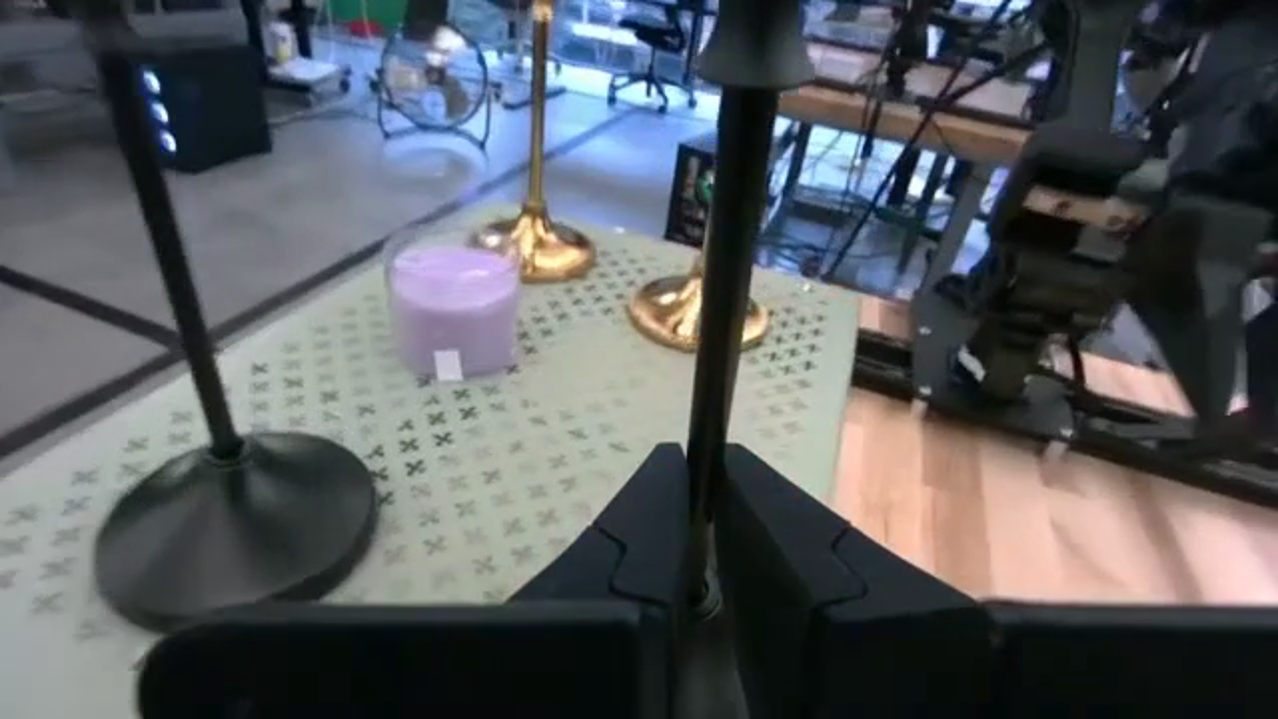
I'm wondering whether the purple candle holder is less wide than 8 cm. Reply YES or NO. YES
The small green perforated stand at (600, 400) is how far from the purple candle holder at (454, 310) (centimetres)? about 6.5 cm
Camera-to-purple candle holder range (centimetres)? about 23.9 cm
